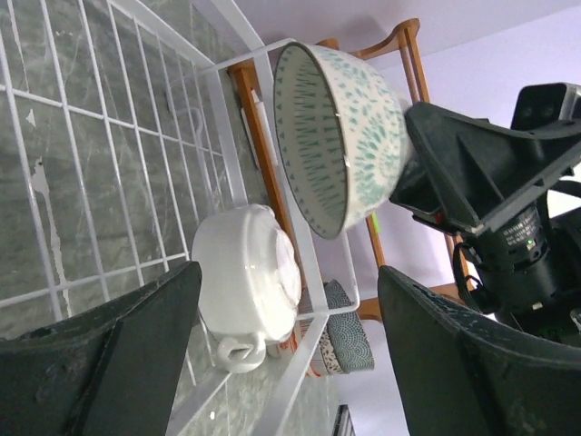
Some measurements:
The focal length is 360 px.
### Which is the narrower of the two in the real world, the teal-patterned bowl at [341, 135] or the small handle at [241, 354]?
the small handle

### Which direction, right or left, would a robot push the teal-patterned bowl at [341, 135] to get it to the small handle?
left

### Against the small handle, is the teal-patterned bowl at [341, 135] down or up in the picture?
up

